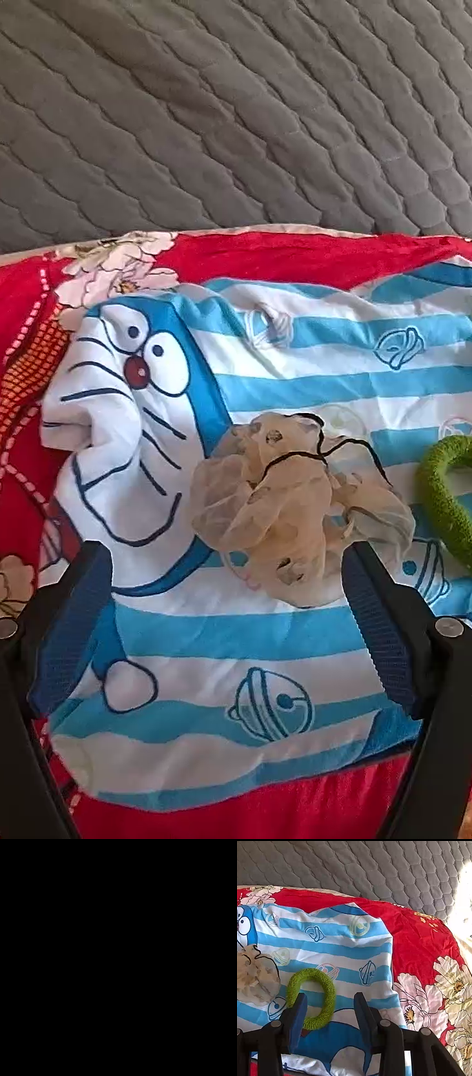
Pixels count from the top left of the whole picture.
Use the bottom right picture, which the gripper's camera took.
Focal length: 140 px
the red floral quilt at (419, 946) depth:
28.1 cm
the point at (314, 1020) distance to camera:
15.3 cm
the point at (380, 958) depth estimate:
20.1 cm
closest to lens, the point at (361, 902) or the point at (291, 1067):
The point at (291, 1067)
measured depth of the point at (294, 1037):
6.9 cm
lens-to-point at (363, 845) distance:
30.8 cm
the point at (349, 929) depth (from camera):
21.6 cm
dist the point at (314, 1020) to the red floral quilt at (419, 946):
24.9 cm
